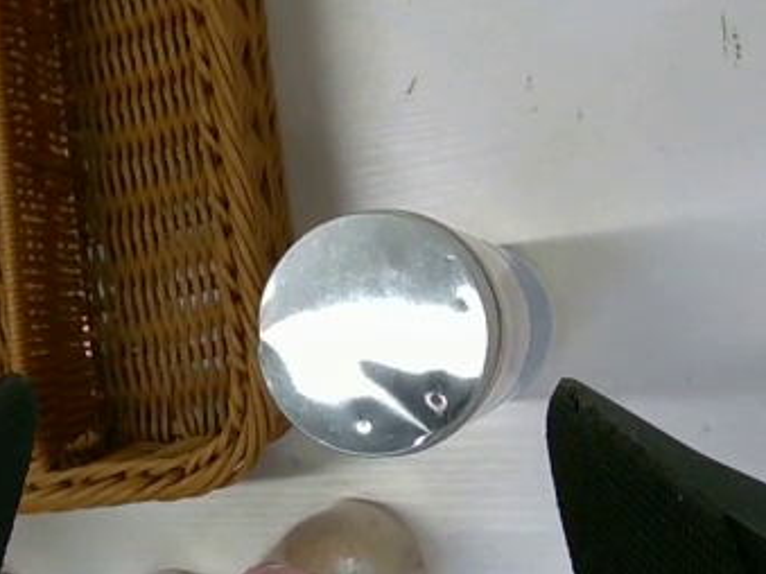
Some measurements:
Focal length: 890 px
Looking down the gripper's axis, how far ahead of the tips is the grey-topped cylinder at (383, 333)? About 3.9 centimeters, forward only.
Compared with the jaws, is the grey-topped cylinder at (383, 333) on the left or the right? I'm going with right.
